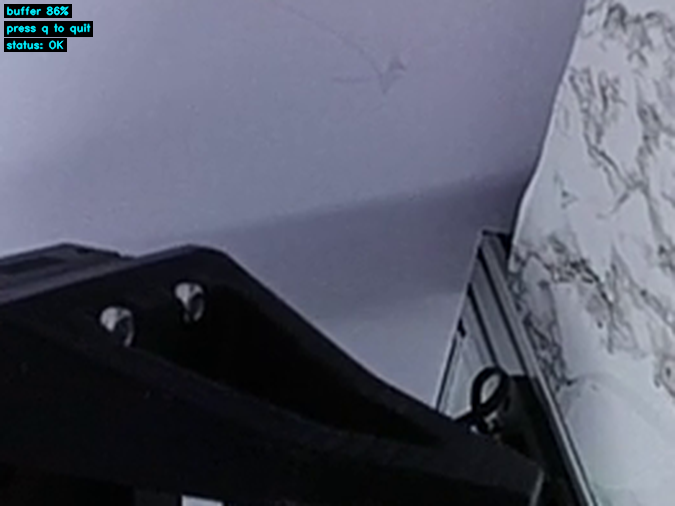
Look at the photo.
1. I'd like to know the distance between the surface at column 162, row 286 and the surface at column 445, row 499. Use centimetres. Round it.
Somewhere around 6 cm.
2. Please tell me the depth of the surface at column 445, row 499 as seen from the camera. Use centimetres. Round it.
The camera is 11 cm from the surface at column 445, row 499.
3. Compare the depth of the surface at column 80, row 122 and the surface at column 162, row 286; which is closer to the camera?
The nearer one is the surface at column 162, row 286.
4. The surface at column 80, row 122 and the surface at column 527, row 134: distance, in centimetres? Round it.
Somewhere around 27 cm.
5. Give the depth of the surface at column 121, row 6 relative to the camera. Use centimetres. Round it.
Its depth is about 47 cm.
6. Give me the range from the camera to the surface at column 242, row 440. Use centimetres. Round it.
Around 11 cm.
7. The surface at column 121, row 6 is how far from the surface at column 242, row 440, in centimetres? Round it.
I get 41 cm.
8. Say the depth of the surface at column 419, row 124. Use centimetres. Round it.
Depth: 53 cm.
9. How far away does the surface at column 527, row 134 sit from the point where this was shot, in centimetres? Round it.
Maybe 54 cm.
